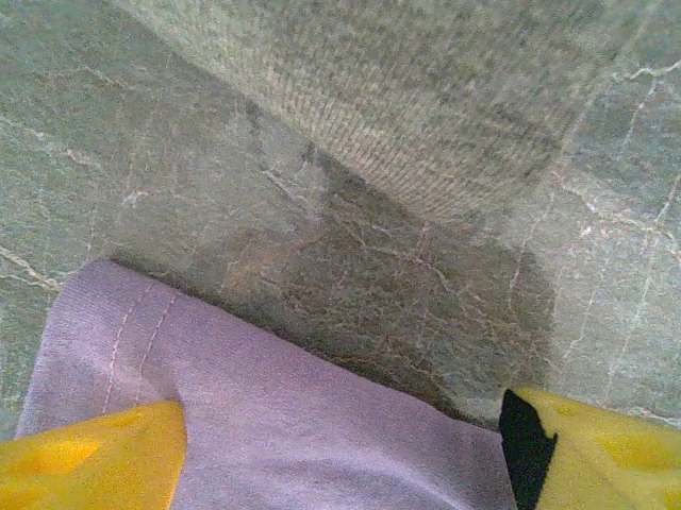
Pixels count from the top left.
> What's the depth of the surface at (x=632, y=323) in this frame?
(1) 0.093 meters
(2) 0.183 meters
1
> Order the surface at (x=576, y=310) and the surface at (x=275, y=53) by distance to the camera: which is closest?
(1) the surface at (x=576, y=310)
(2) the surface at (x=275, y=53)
2
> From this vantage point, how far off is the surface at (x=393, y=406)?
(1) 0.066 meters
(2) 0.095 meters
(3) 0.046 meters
2
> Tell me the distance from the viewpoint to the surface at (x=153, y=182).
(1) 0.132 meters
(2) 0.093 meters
2
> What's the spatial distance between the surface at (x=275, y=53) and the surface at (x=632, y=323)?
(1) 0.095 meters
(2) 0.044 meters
1
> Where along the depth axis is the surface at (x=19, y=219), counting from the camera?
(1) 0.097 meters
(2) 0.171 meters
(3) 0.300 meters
1
